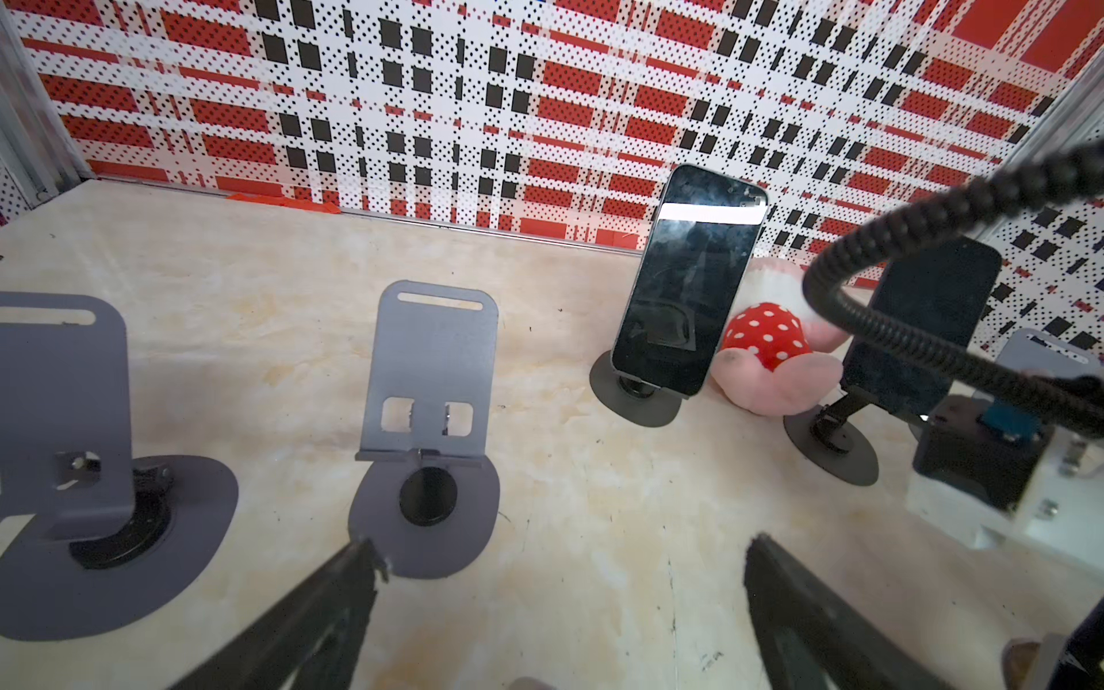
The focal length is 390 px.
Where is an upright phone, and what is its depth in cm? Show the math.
Location: (687, 286)
Opposite edges: (641, 265), (734, 296)
Size in pixels = √((734 − 641)² + (296 − 265)²) = 98 px
Actual size ≈ 6.9 cm
Distance = focal length × actual size ÷ size in pixels = 390 × 6.9 ÷ 98 = 27.5 cm
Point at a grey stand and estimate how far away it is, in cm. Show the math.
Location: (430, 383)
Opposite edges: (415, 578), (449, 286)
Size in pixels = √((449 − 415)² + (578 − 286)²) = 294 px
Actual size ≈ 14.6 cm
Distance = focal length × actual size ÷ size in pixels = 390 × 14.6 ÷ 294 = 19.4 cm
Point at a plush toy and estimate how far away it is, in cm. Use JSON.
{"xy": [765, 334], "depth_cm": 34.3}
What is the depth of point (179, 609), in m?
0.176
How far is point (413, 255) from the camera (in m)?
0.419
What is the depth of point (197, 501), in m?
0.208
